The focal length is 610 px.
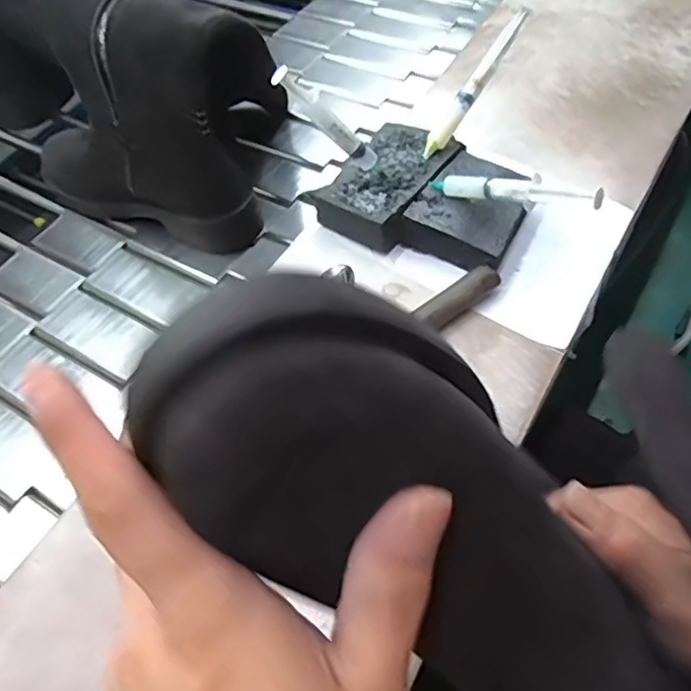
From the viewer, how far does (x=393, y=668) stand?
0.161m

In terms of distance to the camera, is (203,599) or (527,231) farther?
(527,231)

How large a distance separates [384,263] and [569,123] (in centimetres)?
24.6

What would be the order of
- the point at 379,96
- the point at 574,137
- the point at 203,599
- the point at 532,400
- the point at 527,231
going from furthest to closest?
the point at 379,96 → the point at 574,137 → the point at 527,231 → the point at 532,400 → the point at 203,599

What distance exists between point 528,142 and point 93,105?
0.401 meters

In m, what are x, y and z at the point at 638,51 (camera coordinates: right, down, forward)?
(0.312, -0.313, 0.650)

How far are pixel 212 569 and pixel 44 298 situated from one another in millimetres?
534

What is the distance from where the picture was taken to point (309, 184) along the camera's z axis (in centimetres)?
68.3

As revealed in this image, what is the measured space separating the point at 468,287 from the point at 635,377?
0.197 meters

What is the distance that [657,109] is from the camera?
1.972 feet

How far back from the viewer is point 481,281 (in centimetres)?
47.2

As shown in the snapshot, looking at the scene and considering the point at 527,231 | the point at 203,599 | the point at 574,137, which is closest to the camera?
the point at 203,599

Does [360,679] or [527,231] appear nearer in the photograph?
[360,679]

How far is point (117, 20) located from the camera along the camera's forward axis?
1.649 ft

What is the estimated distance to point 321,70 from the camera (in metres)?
0.805

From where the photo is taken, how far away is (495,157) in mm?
584

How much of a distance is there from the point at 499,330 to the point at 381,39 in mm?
548

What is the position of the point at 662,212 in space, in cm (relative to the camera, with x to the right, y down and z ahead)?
(80.4, -33.7, 153.7)

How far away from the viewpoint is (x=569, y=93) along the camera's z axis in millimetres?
623

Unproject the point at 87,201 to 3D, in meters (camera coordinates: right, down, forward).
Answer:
(-0.275, -0.154, 0.667)

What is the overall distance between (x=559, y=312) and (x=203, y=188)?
1.128 ft

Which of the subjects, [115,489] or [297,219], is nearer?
[115,489]

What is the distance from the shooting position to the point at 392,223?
0.519 m
